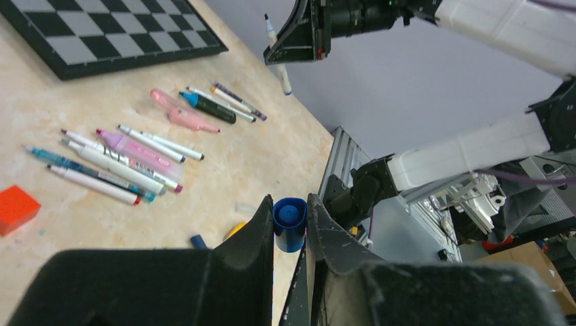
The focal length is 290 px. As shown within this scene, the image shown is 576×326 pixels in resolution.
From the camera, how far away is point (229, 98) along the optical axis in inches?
20.37

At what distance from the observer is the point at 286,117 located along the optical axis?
2.083 ft

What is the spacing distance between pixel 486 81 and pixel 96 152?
29.50 inches

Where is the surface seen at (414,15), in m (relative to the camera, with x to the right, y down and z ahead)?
(0.180, -0.220, 0.433)

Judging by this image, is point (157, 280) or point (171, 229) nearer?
point (157, 280)

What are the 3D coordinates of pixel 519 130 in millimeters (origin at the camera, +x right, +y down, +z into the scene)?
(286, -41, 365)

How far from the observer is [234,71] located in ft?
1.916

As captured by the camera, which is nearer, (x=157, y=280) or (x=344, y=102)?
(x=157, y=280)

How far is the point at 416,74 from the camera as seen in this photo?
2.243 ft

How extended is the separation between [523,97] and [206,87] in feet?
2.245

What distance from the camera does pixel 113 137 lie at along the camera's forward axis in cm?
32.3

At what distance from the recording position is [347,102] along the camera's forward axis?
2.509ft

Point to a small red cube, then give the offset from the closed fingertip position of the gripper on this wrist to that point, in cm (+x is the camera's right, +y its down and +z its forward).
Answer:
(14, 207), offset (-21.3, 1.5, 7.3)

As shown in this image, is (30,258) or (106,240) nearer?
(30,258)

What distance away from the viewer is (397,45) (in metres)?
0.660

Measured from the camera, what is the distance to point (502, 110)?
67.7 centimetres

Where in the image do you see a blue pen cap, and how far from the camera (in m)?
(290, 225), 0.126 m

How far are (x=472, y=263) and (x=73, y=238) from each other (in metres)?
0.318

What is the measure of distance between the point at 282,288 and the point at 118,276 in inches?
15.51
